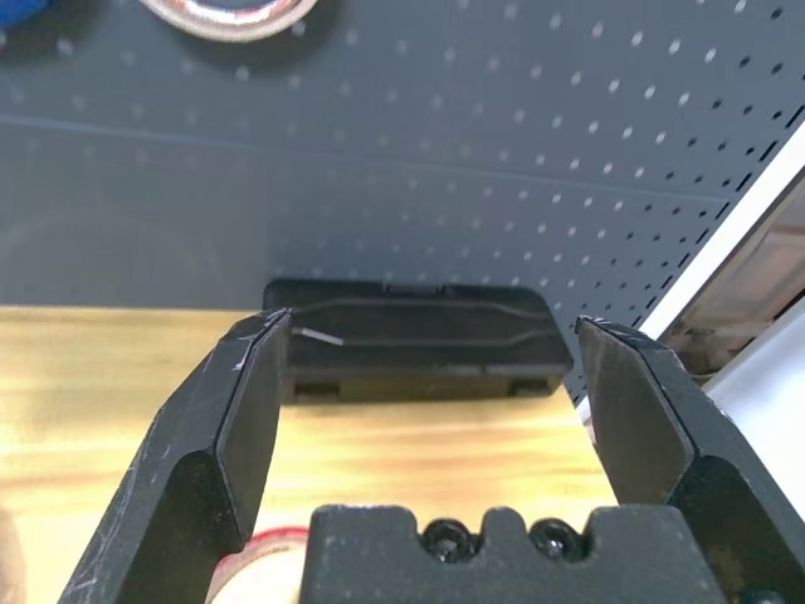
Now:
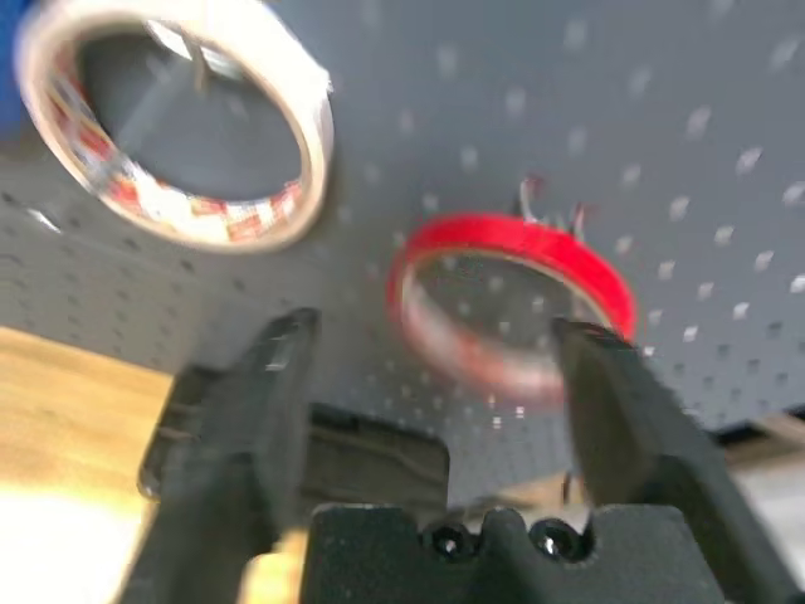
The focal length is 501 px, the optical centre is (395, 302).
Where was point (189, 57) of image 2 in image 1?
out of view
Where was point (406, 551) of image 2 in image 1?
on the gripper
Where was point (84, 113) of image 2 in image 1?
out of view
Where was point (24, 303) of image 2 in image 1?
[97, 243]
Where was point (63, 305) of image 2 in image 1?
[131, 226]
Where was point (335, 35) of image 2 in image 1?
out of view
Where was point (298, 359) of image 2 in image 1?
on the gripper
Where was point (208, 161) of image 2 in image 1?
out of view
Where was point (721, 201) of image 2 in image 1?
out of view
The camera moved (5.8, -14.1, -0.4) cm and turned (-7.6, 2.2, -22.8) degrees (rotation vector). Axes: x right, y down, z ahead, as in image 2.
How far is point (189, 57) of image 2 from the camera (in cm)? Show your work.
In image 1: out of view, so can't triangulate
Depth by eye: about 14.0 cm
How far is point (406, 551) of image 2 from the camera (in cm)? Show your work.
In image 1: it moves with the camera, so can't triangulate
Depth by eye: about 6.0 cm
